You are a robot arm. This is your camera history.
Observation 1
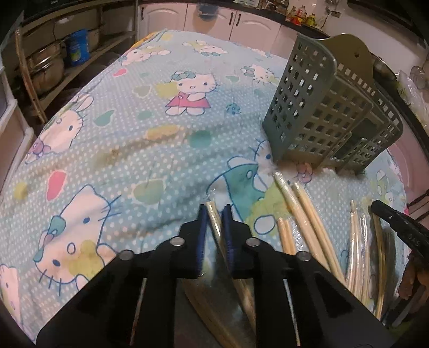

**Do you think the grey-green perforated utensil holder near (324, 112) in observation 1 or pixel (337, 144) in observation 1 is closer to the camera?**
the grey-green perforated utensil holder near (324, 112) in observation 1

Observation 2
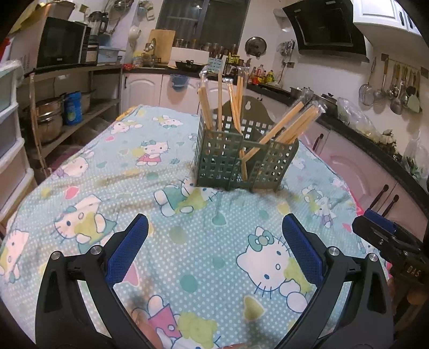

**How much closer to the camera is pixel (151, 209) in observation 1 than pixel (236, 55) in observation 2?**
163.7 centimeters

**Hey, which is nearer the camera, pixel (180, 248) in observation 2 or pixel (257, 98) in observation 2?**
pixel (180, 248) in observation 2

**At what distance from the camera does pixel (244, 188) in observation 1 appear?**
13.8 centimeters

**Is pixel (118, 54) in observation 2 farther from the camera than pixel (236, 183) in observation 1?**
yes

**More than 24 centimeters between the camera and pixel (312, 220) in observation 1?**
no

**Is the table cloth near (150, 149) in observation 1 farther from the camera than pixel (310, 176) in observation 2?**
no

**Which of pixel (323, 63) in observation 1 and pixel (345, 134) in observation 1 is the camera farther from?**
pixel (345, 134) in observation 1

